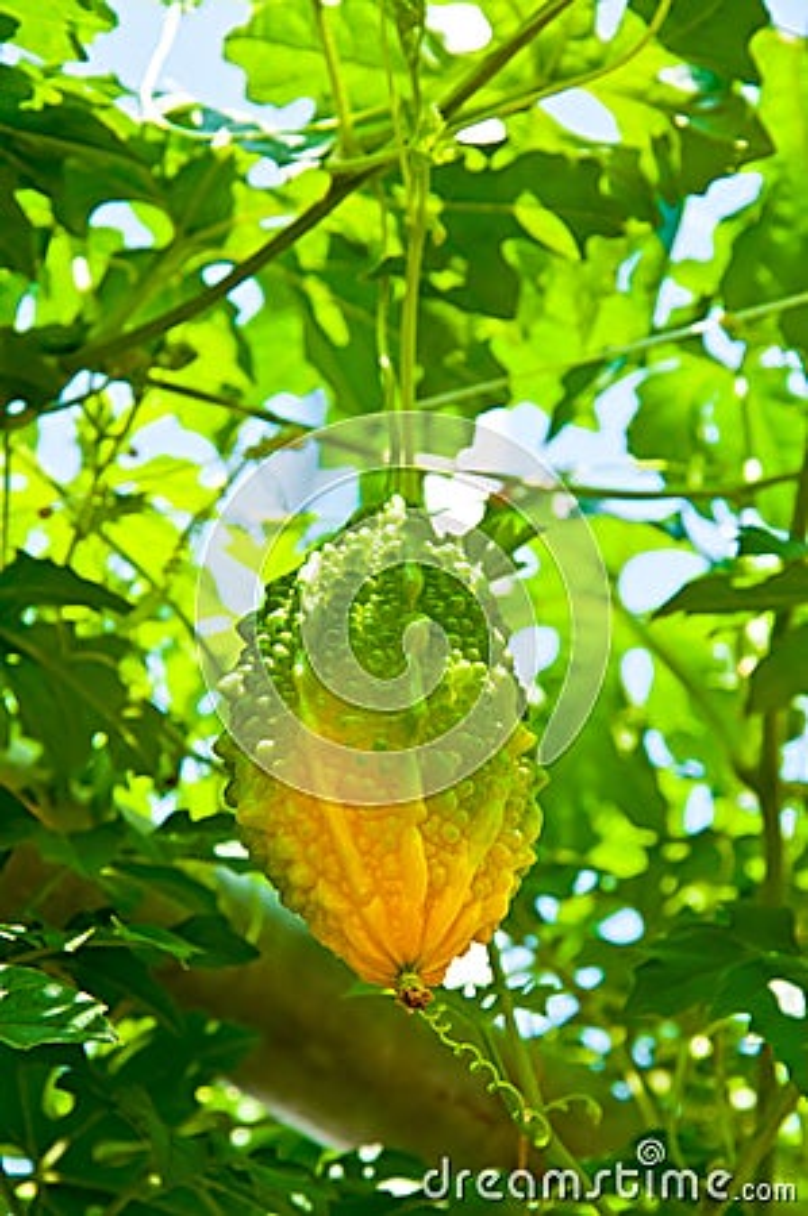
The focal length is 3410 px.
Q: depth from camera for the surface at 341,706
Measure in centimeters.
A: 87.8 cm.
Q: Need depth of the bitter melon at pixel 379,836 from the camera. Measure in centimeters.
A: 87.1 cm.
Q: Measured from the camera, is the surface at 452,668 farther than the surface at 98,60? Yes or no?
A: No.
